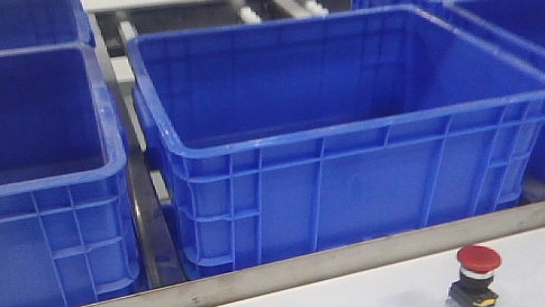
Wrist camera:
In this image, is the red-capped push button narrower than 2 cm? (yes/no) no
